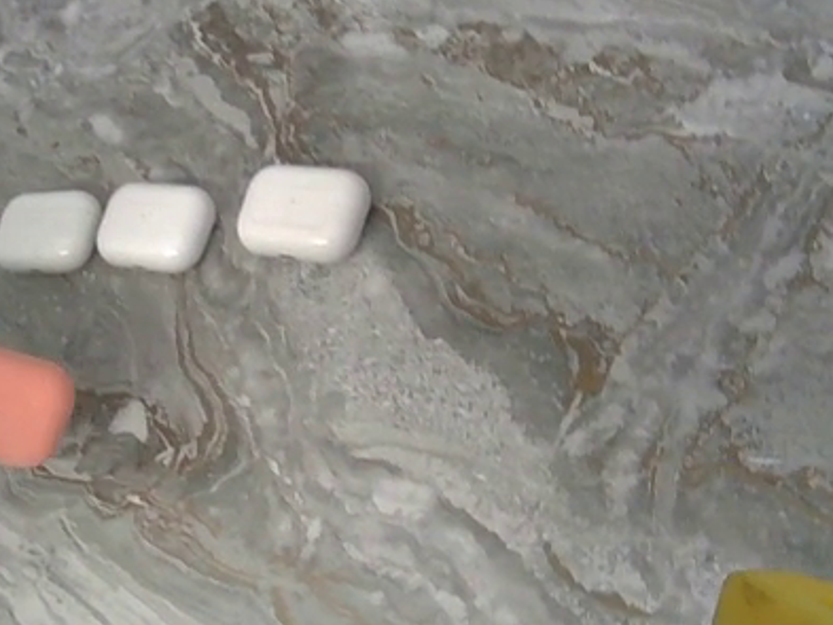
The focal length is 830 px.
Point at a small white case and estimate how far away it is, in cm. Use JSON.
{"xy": [302, 210], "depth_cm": 36.5}
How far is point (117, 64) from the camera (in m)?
0.486
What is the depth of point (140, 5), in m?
0.501
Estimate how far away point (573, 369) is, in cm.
31.1
